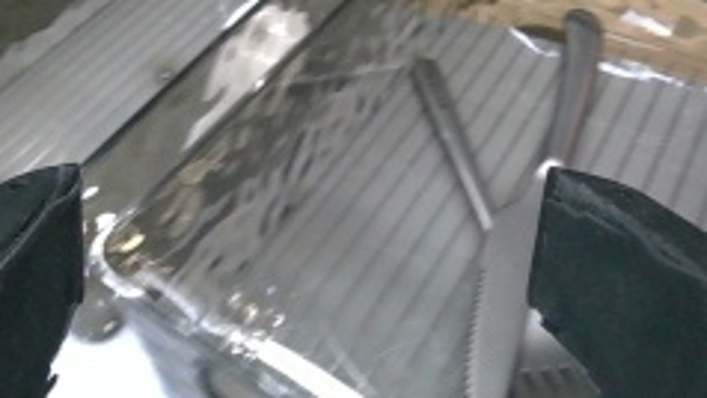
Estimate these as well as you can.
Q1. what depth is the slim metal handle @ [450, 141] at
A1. 283 millimeters

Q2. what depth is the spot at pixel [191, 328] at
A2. 150 millimeters

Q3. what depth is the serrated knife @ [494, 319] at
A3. 234 millimeters

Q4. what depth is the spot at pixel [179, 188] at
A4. 185 millimeters

